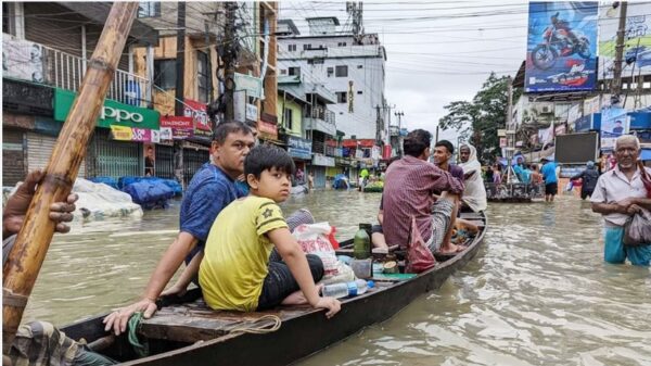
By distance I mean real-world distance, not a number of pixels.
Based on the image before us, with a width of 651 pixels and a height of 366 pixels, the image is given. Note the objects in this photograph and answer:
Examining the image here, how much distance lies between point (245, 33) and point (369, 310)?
2032 cm

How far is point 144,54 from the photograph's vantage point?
60.6ft

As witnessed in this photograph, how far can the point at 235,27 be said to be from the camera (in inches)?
607

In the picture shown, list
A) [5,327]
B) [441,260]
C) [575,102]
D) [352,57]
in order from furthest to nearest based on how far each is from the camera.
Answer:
[352,57] → [575,102] → [441,260] → [5,327]

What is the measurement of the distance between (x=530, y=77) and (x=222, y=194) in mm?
30473

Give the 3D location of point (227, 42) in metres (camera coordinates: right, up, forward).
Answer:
(-3.03, 4.32, 15.16)

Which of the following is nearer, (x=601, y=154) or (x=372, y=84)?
(x=601, y=154)

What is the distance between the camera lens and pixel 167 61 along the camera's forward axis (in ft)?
65.0

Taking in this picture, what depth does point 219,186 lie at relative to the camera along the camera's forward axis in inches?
137

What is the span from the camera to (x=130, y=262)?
7.14 m

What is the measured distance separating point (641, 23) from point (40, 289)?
29258 millimetres

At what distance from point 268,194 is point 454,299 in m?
2.94

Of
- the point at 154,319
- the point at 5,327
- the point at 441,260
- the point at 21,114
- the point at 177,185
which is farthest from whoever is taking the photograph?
the point at 177,185

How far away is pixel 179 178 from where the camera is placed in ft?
58.2

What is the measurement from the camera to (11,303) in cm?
199

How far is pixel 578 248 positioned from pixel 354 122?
1944 inches

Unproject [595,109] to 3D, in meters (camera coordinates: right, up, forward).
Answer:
(13.84, 3.79, 25.19)

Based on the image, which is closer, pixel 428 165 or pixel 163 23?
pixel 428 165

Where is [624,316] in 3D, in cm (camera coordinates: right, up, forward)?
(282, -126, 464)

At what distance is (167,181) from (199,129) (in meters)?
3.85

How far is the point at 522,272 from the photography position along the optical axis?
21.5ft

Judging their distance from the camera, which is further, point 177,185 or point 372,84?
point 372,84

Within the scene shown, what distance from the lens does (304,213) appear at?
442 cm
